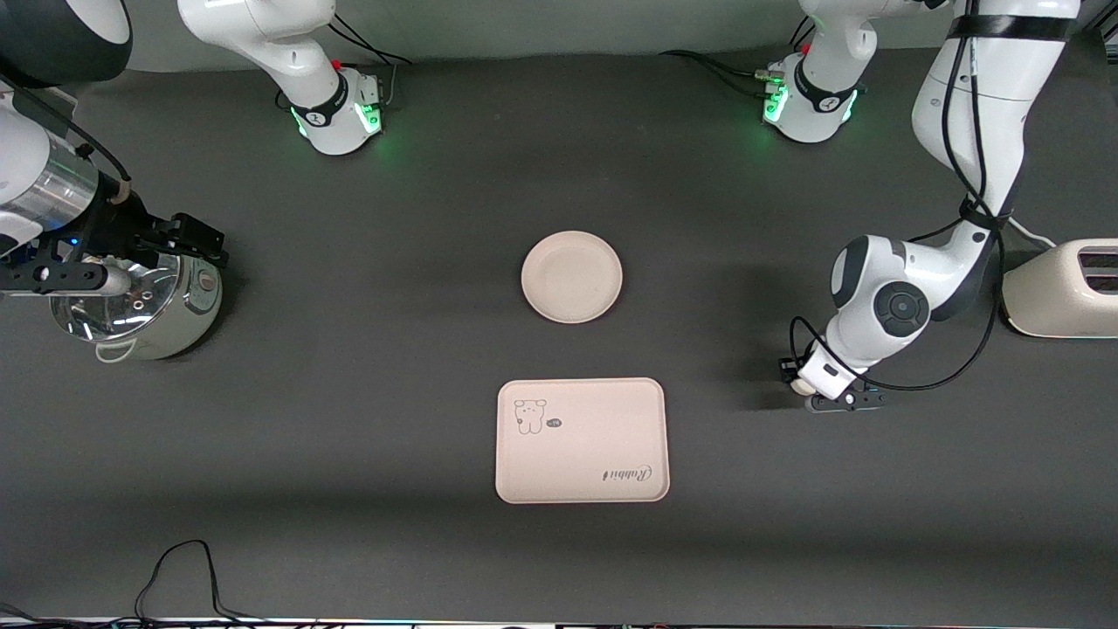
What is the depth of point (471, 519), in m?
0.99
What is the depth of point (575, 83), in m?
1.30
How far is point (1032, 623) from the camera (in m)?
0.90
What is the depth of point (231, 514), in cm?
101.1
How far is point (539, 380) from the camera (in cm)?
106.8
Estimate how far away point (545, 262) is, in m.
1.15
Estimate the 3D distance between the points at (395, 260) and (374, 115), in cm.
36.2
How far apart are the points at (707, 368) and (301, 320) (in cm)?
79.7
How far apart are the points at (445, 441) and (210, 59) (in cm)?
111.5
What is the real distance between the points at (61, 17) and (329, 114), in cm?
78.1
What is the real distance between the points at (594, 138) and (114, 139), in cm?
110.9
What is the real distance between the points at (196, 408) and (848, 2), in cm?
134.8
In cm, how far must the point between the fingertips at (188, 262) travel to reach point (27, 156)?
24.1
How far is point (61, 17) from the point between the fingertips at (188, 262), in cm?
32.5
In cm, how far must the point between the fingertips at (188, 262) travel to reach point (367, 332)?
44.6
